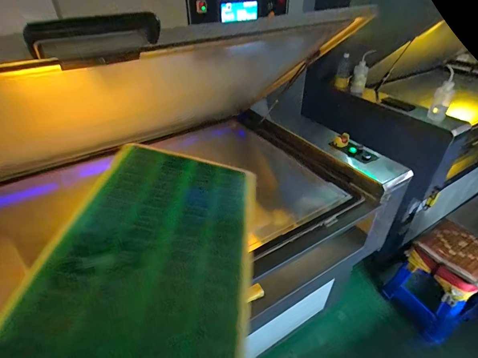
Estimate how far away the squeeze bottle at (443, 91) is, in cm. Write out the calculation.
Endpoints: (453, 69), (432, 121)
Real size ≈ 25.1 cm
Apparent size = √((453 − 432)² + (121 − 69)²) = 56 px
Focal length ≈ 290 px
Distance = focal length × real size ÷ apparent size = 290 × 25.1 ÷ 56 = 130.0 cm
